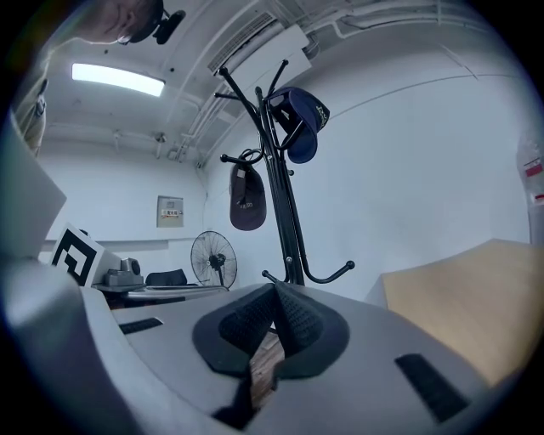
<question>What's the distance to pixel (239, 138) from the camera position?</question>
<answer>1.862 metres.</answer>
<question>Kindly provide the distance between pixel (360, 132) and pixel (368, 220).</question>
<answer>0.747 metres.</answer>
<question>Could you figure out which of pixel (275, 155) and pixel (299, 170) is farther away?</question>
<answer>Pixel (299, 170).</answer>
<question>Could you figure out which of pixel (325, 157) and pixel (368, 220) is farther away?</question>
<answer>Pixel (325, 157).</answer>
<question>Depth of pixel (360, 132) from the viewer?</question>
<answer>0.851 metres.</answer>
<question>Can you tell how far pixel (281, 110) is from the camera?</question>
<answer>0.333 metres.</answer>
